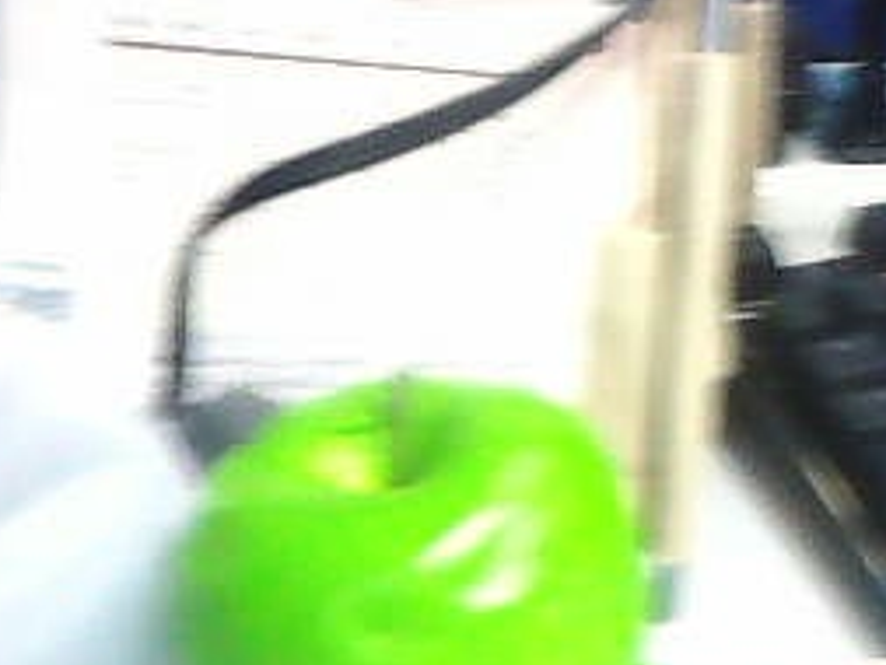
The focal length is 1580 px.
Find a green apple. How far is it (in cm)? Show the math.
Location: (414, 610)
Edges: (177, 593), (643, 645)
Size in pixels = √((643 − 177)² + (645 − 593)²) = 469 px
Real size ≈ 7.7 cm
Distance = focal length × real size ÷ size in pixels = 1580 × 7.7 ÷ 469 = 25.9 cm
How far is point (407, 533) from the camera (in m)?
0.245
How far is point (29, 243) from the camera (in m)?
0.344
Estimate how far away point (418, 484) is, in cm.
25.4
